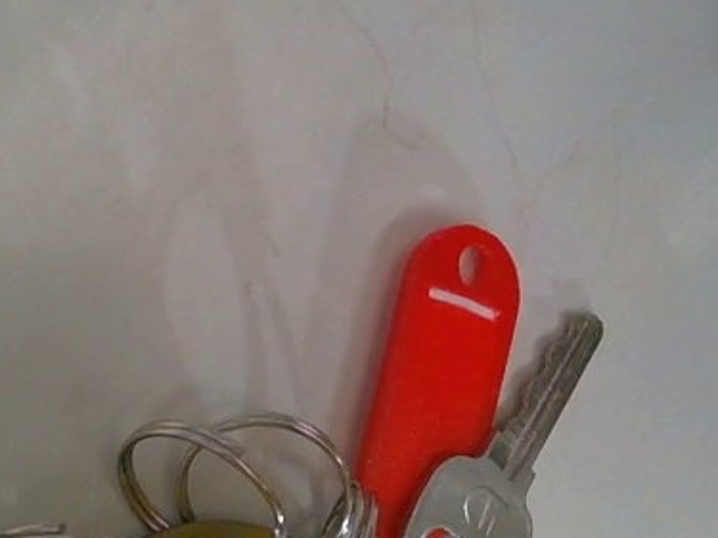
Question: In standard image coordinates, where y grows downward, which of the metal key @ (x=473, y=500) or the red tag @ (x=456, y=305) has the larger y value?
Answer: The metal key

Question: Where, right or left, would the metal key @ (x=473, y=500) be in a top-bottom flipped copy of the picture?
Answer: Right

